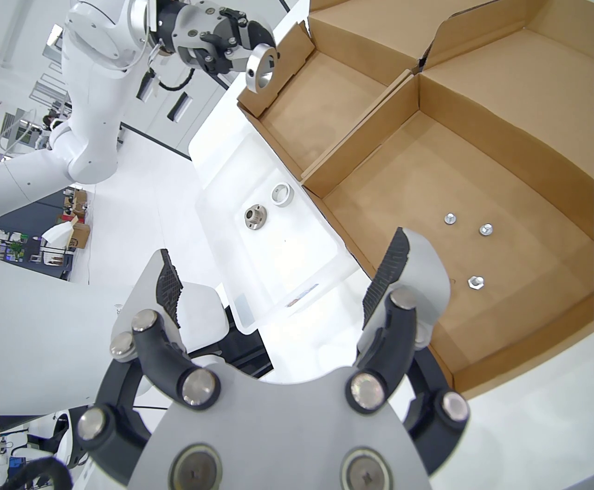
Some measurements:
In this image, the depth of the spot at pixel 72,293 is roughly 370 mm.
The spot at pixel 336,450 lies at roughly 46 mm from the camera.
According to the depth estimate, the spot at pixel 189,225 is 2015 mm from the camera.
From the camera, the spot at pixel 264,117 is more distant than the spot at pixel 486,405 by 323 mm.
